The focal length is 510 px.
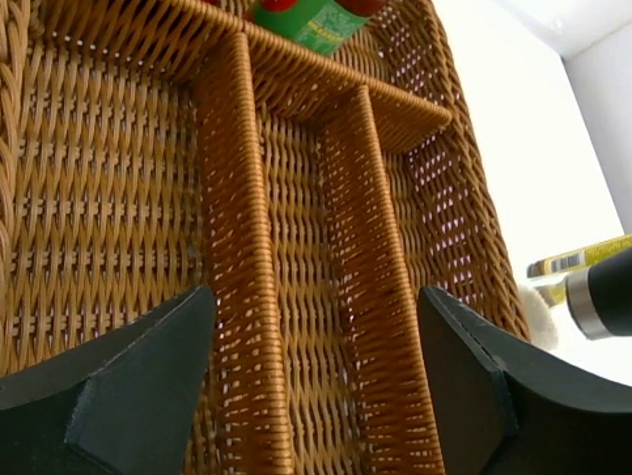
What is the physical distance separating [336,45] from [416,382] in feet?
0.62

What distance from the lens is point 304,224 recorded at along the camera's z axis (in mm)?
303

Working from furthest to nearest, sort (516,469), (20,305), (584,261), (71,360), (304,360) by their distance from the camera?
(584,261), (304,360), (20,305), (71,360), (516,469)

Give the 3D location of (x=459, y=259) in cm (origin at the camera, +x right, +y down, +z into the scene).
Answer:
(9.8, 1.5, 34.3)

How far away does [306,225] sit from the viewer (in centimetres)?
30.3

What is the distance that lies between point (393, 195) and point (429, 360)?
0.25 meters

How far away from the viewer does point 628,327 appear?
308 millimetres

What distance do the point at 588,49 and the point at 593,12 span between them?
0.09 m

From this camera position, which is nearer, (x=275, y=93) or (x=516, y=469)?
(x=516, y=469)

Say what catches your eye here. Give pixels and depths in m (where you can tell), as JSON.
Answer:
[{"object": "yellow bottle", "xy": [597, 254]}, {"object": "silver-capped jar", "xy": [627, 291], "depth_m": 0.304}]

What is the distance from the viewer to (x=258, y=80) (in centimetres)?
28.8

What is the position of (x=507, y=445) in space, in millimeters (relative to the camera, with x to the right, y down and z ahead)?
(27, 30, 72)

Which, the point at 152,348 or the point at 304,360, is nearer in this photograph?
the point at 152,348

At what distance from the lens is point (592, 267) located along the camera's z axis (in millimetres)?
333

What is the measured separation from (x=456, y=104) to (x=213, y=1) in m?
0.19

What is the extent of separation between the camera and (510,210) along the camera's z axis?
49.6 cm

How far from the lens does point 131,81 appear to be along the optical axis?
26.2 cm

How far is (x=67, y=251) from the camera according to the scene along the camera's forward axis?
214 millimetres
